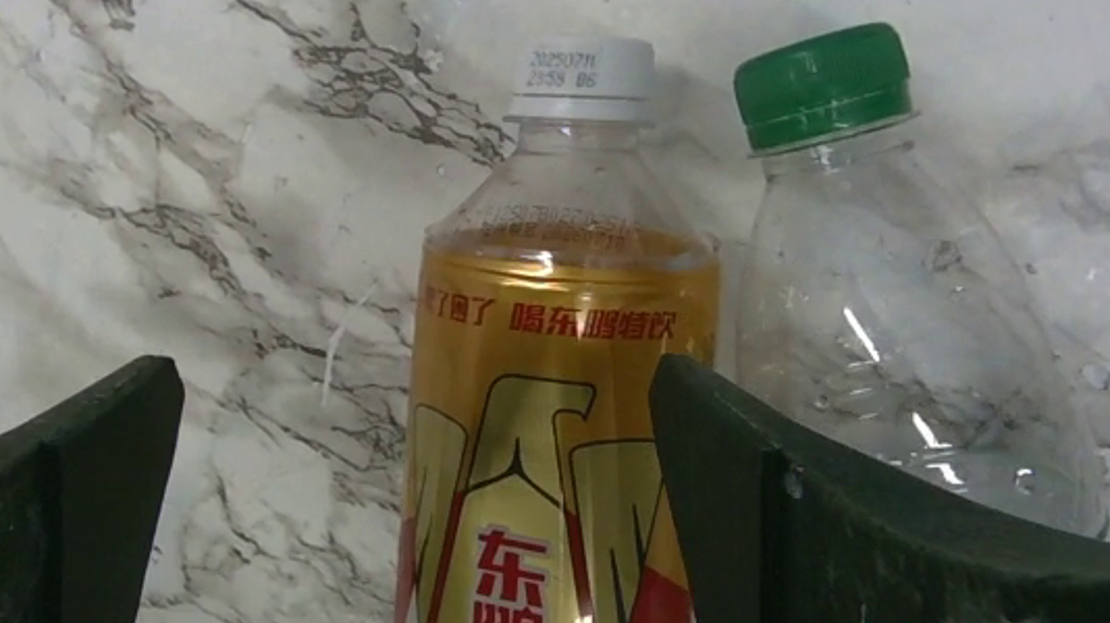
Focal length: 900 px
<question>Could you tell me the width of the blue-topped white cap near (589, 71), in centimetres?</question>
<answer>1.6 cm</answer>
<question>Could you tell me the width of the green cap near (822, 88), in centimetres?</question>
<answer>1.9 cm</answer>
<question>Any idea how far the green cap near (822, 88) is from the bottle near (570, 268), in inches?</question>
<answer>2.3 in</answer>
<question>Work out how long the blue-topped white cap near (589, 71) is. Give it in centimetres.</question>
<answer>2.7 cm</answer>
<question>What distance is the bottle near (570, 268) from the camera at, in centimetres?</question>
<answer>17.1 cm</answer>
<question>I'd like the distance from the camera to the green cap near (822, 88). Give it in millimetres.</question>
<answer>169 mm</answer>
